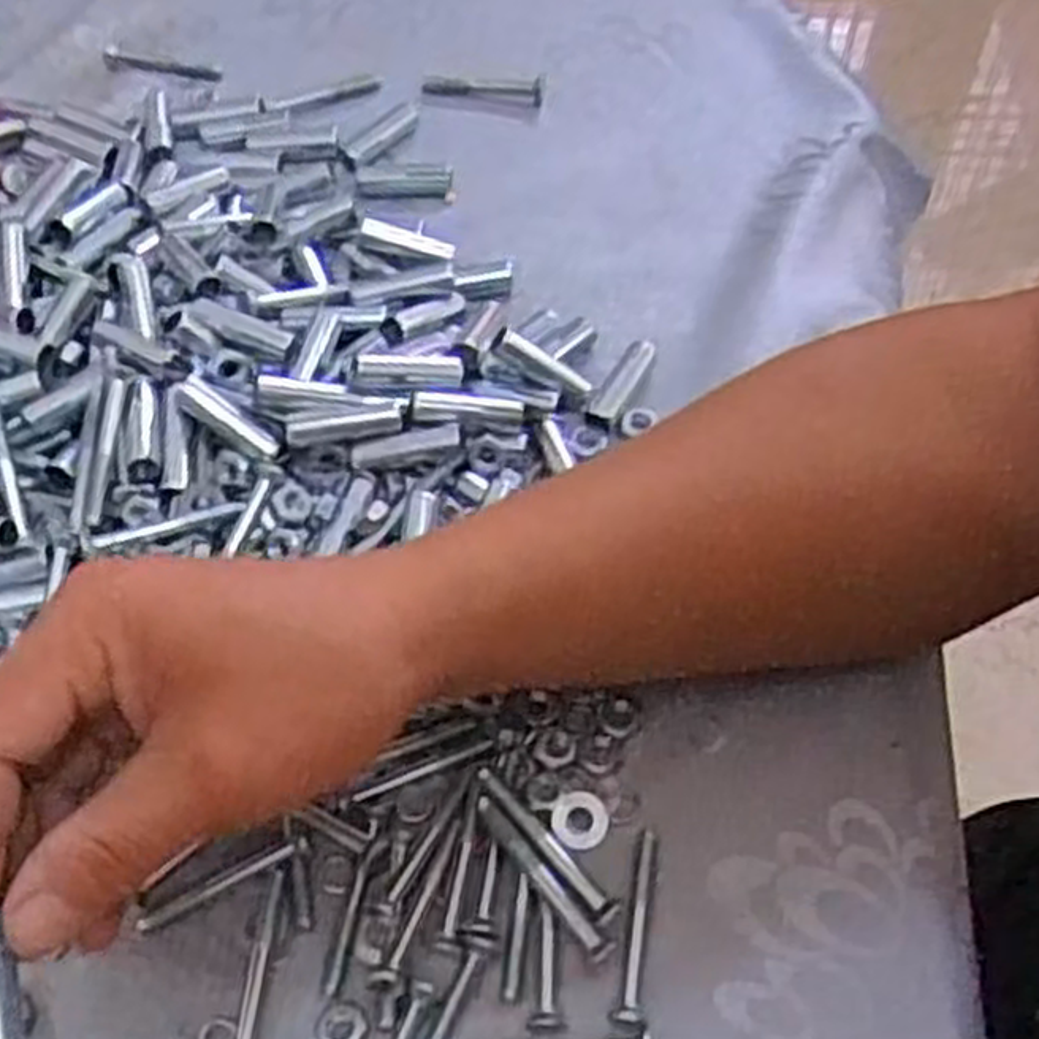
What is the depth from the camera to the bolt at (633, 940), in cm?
34.2
